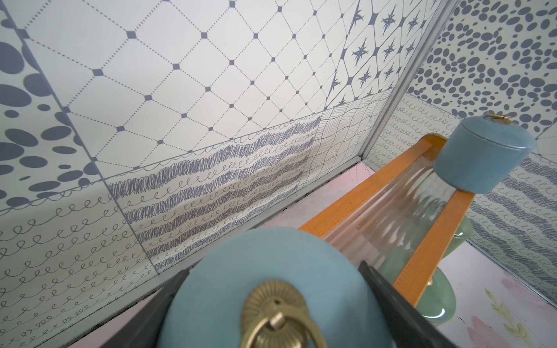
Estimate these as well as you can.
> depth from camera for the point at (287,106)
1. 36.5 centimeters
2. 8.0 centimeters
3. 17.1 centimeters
1.
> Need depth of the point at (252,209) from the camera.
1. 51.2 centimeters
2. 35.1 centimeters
1.
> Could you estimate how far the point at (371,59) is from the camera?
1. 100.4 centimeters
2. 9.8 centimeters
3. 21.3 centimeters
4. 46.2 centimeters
4.
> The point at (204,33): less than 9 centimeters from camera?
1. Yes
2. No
2.
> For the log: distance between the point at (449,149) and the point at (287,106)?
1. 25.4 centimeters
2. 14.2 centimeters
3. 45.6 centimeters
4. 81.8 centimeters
1.
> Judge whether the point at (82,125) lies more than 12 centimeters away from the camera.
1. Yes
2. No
1.
